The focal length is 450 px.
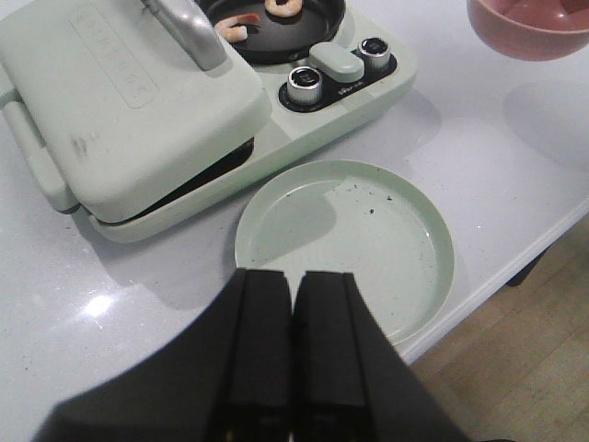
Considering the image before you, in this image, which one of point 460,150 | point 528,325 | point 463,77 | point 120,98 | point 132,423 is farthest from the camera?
point 528,325

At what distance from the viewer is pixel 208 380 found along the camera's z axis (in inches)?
2.80

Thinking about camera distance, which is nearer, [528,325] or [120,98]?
[120,98]

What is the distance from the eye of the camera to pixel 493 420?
101.4 cm

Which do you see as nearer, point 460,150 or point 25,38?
point 25,38

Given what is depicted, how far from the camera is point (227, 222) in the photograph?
417 mm

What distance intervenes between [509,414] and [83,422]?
1.18 meters

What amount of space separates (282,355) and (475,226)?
1.226 feet

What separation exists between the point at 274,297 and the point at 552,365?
1.22 m

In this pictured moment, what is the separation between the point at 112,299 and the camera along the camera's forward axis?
373mm

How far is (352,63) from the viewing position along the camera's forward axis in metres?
0.40

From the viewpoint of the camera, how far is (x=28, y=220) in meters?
0.42

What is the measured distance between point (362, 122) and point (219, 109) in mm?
165

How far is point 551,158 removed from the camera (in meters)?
0.46

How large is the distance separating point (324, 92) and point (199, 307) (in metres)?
0.22

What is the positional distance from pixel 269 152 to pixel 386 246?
0.434 feet

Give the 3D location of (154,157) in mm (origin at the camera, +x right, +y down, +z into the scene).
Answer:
(-101, -31, 325)

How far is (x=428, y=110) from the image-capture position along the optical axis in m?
0.50

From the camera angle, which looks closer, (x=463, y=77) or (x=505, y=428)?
(x=463, y=77)

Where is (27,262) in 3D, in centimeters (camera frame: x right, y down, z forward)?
(-23.1, 5.4, 39.2)

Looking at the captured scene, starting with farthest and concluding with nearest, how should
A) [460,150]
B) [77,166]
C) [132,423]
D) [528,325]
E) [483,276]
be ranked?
[528,325] > [460,150] > [483,276] > [77,166] > [132,423]

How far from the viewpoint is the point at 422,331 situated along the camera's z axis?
0.36 meters

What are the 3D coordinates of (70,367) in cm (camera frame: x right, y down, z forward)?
(-16.9, 12.6, 34.2)
